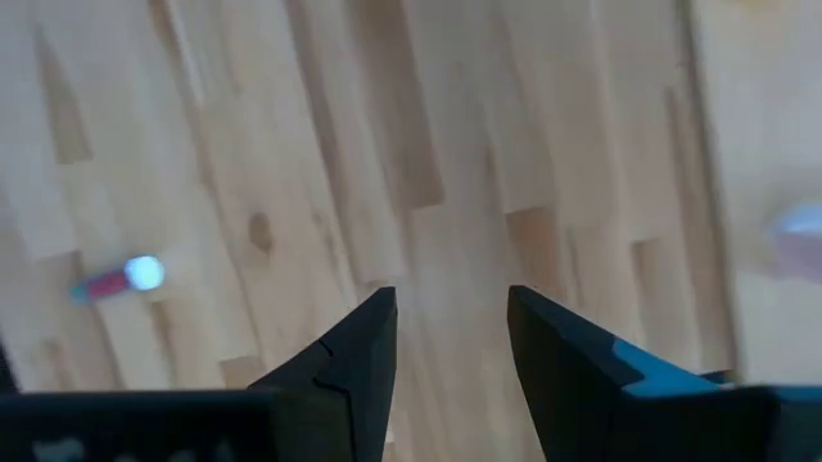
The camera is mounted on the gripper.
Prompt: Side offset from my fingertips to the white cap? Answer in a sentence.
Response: The sideways correction needed to align the end effector with the white cap is 23.2 centimetres left.

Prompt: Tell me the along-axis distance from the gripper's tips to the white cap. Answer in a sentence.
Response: Ignoring sideways offset, the white cap is ahead of the fingertips along the gripper's axis by 20.4 centimetres.

